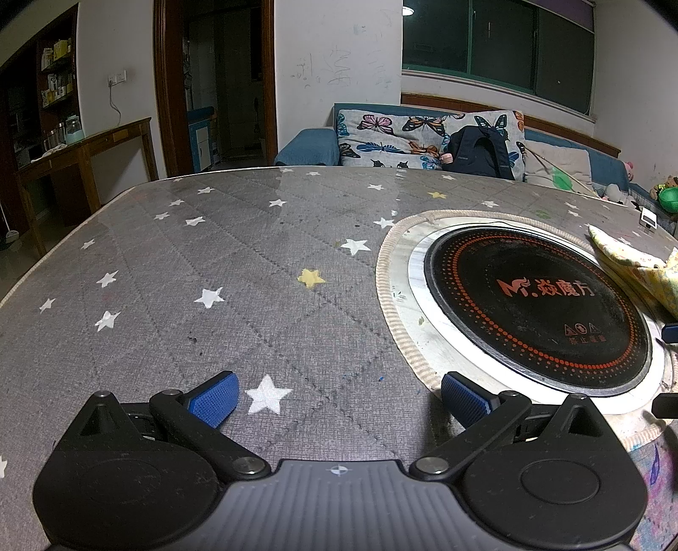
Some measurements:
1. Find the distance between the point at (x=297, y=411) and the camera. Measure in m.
Roughly 0.150 metres.
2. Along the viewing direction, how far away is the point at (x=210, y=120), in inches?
Roughly 116.6 inches.
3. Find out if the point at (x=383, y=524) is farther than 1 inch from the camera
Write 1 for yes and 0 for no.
1
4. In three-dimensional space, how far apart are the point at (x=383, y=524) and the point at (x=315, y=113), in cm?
Roughly 222.1 centimetres.
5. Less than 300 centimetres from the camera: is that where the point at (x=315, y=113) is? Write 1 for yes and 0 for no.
1
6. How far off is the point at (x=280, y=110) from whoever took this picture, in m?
Roughly 1.855 metres.
